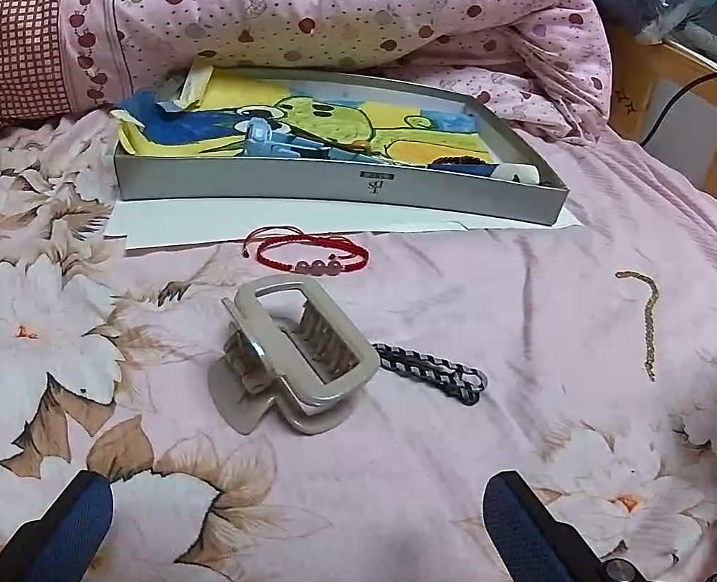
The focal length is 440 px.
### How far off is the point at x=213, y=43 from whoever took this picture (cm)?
39.2

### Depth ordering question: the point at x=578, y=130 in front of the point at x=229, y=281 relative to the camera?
no

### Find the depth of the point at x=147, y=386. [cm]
15.9

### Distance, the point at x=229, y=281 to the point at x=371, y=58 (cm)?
37.4

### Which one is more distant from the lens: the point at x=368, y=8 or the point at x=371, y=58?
point at x=371, y=58

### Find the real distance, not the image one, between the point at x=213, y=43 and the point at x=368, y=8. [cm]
16.3

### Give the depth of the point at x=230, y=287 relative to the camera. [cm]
21.2

